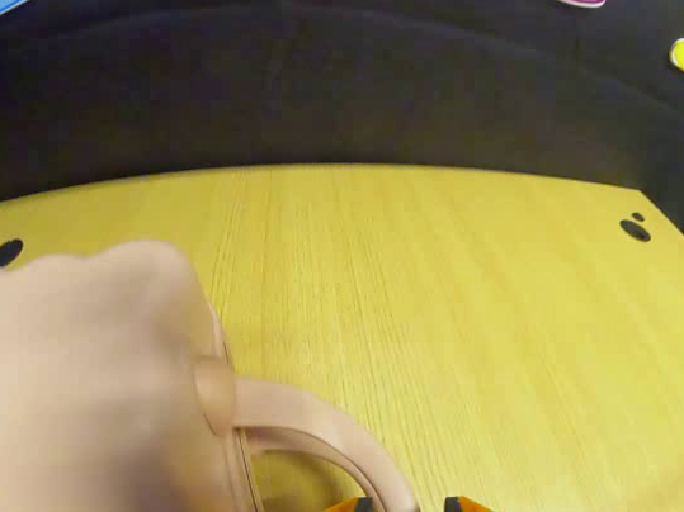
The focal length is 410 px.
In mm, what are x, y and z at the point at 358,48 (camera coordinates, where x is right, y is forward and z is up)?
(4, 365, 239)

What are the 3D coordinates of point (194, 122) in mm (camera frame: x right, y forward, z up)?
(-168, 416, 172)

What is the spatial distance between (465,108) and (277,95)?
21.4 cm

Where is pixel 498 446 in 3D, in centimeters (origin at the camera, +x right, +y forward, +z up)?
(9.9, 22.7, -14.1)

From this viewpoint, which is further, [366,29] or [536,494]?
[366,29]

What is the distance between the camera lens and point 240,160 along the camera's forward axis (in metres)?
0.472

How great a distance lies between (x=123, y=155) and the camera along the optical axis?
429 millimetres

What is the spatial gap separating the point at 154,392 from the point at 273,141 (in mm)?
383

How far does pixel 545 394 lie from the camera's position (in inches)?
10.24

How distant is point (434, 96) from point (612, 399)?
396 mm

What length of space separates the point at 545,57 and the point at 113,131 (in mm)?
486

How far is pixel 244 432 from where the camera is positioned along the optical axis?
147 mm

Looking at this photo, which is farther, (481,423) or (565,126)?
(565,126)

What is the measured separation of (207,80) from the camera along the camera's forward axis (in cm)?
36.9

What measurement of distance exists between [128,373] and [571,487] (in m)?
0.272

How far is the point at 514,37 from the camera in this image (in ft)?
1.162

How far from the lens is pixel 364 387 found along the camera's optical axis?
0.262 metres

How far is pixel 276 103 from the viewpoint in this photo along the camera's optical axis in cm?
41.5

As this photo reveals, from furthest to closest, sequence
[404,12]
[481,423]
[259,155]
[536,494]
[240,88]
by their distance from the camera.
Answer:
1. [259,155]
2. [240,88]
3. [404,12]
4. [481,423]
5. [536,494]

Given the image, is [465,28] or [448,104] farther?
[448,104]

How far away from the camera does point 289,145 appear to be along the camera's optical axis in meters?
0.467

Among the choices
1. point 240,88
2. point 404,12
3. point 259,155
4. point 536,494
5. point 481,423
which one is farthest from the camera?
point 259,155

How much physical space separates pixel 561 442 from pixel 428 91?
1.353ft
